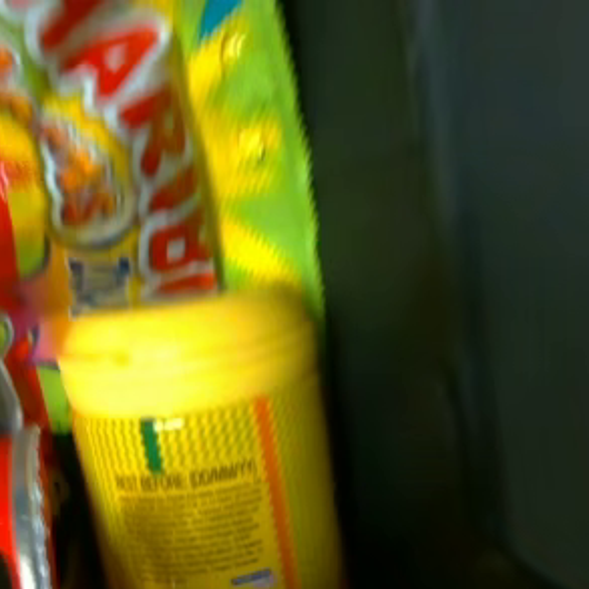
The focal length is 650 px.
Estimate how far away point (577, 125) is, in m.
0.201
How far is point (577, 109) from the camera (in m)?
0.201
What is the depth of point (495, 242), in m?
0.200
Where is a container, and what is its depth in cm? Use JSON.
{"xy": [189, 374], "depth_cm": 12.3}
